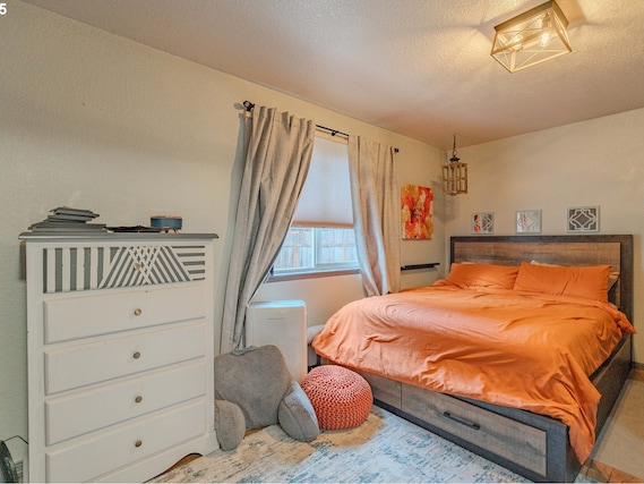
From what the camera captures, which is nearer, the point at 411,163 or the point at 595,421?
the point at 595,421

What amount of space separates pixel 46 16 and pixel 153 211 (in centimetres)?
115

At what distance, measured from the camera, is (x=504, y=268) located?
3.56m

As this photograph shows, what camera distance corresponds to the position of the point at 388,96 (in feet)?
9.14

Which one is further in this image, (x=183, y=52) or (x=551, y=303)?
(x=551, y=303)

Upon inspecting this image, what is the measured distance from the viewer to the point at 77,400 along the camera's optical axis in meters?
1.40

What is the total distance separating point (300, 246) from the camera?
300cm

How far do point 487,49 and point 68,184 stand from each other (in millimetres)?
2655

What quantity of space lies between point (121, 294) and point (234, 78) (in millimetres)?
1764

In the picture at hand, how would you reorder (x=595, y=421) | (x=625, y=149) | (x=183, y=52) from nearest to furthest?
1. (x=595, y=421)
2. (x=183, y=52)
3. (x=625, y=149)

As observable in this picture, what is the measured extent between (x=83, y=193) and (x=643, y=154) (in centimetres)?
456

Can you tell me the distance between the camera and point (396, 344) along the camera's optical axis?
2.22m

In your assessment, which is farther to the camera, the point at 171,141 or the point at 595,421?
the point at 171,141

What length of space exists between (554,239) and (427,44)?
2677mm

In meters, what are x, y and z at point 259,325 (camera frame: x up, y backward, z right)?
(-0.61, -2.37, -0.46)

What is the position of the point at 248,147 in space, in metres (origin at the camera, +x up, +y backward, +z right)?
(0.71, -2.44, -0.56)

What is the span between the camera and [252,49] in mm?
2096

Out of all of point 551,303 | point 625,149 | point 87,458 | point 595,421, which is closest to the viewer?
point 87,458

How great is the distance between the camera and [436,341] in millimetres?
2045

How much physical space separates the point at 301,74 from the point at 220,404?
229 cm

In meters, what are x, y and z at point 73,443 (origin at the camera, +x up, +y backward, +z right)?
(-0.87, -1.39, -1.08)

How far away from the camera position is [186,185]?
2.23 meters

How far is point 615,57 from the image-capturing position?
2188 mm
